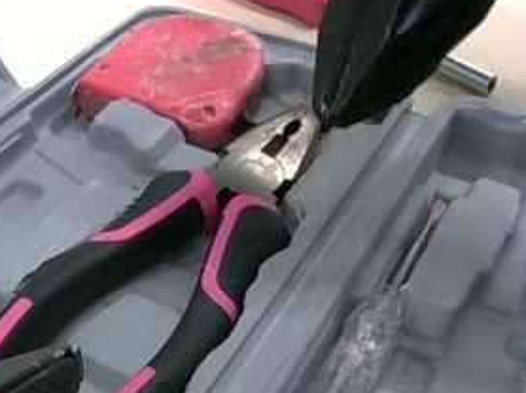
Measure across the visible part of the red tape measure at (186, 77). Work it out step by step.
Physical size ≈ 5.8 cm
Endpoints: (102, 56), (256, 95)
Apparent size = √((256 − 102)² + (95 − 56)²) = 159 px
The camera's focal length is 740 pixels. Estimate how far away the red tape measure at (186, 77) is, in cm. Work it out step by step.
Depth = focal length × physical size / apparent size = 740 × 5.8 / 159 = 27.0 cm
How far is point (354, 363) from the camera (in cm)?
18.2
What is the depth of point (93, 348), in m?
0.20
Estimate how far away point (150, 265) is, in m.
0.21
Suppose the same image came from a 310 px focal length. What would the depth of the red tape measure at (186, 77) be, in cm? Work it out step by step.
Depth = focal length × physical size / apparent size = 310 × 5.8 / 159 = 11.3 cm
